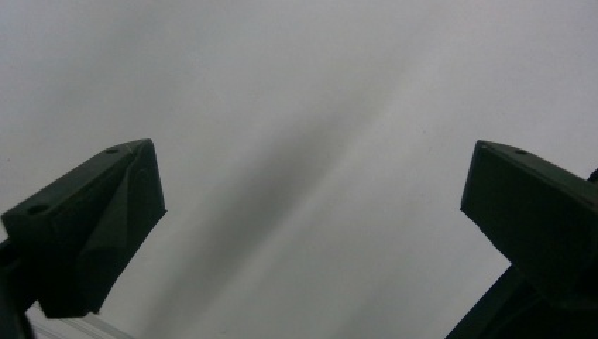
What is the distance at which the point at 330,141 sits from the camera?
0.501ft

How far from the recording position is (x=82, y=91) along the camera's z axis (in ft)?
0.430

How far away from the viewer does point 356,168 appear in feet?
0.516

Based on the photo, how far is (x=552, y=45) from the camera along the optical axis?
0.527 ft

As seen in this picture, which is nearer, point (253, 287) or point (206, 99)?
point (206, 99)

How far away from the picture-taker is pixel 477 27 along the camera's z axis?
0.501 ft

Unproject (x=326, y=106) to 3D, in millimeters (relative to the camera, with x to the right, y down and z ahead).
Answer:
(13, -31, 149)

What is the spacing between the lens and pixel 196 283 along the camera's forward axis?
6.14 inches

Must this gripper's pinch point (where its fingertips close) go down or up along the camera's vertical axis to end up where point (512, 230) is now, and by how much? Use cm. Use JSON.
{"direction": "down", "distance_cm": 2.0}

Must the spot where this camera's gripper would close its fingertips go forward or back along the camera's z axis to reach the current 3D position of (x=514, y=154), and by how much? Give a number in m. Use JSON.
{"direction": "back", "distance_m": 0.029}

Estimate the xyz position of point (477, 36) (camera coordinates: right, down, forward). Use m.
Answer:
(0.090, -0.068, 0.154)

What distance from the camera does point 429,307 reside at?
18.0 centimetres

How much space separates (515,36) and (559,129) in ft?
0.195

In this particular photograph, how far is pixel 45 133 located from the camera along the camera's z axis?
13.2cm

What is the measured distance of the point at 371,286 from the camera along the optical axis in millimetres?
172

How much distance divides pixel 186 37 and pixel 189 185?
67mm

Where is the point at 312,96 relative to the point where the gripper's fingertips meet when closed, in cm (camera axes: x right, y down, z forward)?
(0.2, -3.0, 3.9)

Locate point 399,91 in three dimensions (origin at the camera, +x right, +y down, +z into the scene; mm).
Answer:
(50, -39, 153)

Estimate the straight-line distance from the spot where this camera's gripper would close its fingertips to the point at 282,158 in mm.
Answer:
45

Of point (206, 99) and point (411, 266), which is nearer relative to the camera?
point (206, 99)

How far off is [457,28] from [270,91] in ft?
0.323

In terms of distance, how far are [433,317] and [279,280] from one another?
97mm

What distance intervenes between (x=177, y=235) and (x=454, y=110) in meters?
0.155

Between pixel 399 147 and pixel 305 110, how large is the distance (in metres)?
0.053
